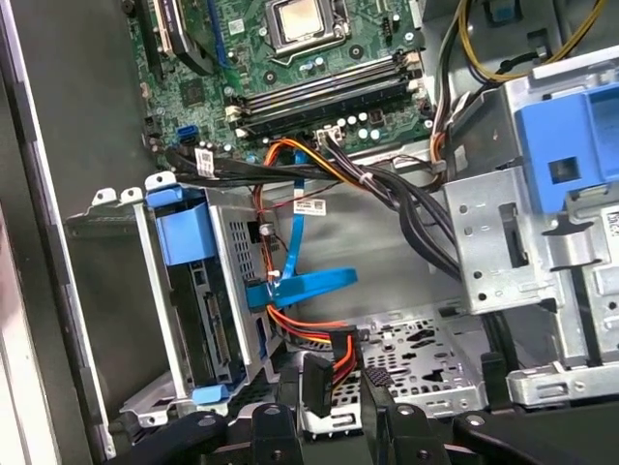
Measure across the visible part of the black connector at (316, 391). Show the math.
Physical size ≈ 2.7 cm
Opposite edges: (315, 414), (318, 356)
Size in pixels = √((318 - 315)² + (414 - 356)²) = 58 px
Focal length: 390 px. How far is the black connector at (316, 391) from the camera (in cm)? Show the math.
Distance = focal length × physical size / size in pixels = 390 × 2.7 / 58 = 18.2 cm
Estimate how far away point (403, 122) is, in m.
0.314
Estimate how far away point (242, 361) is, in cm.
21.3
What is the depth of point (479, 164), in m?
0.230
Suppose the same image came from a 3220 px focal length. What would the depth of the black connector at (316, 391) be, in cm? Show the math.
Distance = focal length × physical size / size in pixels = 3220 × 2.7 / 58 = 149.9 cm
